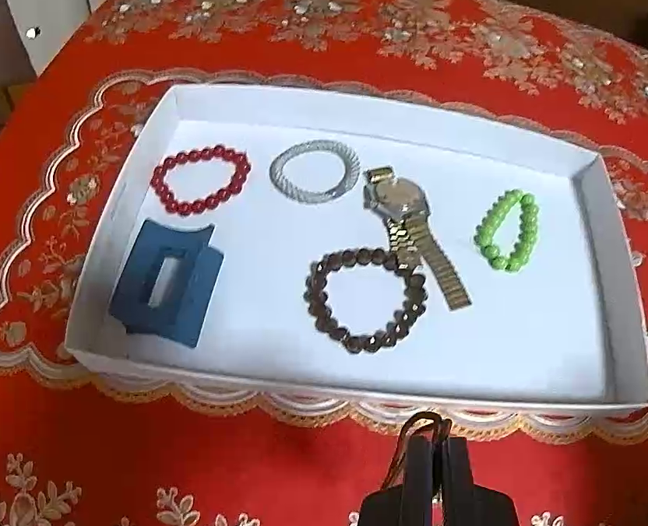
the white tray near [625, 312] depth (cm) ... 27.0
